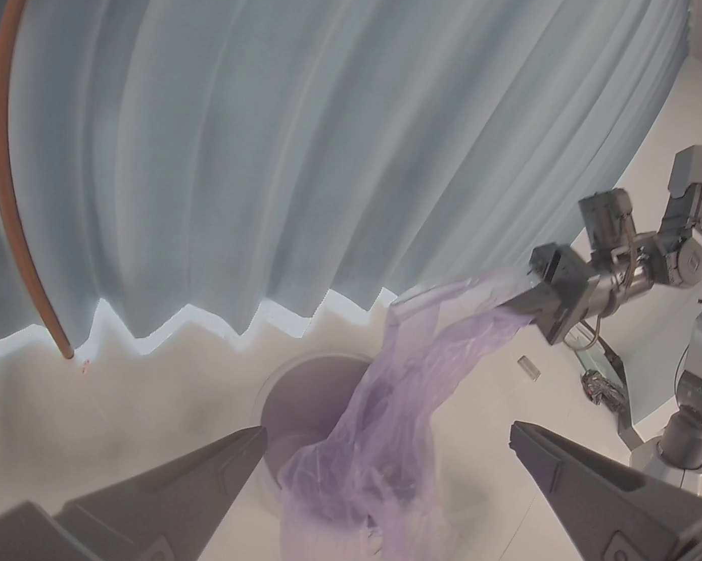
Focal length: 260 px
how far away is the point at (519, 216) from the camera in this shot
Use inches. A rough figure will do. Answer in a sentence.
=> The camera is separated from the point at (519, 216) by 37 in.
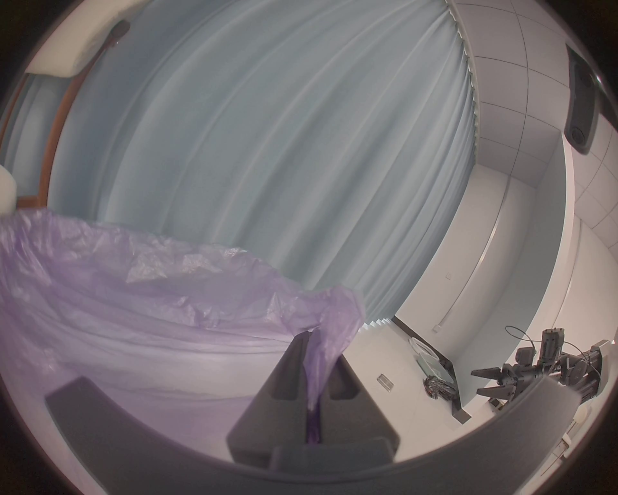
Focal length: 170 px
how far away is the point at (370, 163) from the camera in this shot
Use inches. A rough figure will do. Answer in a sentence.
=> The camera is separated from the point at (370, 163) by 21 in.
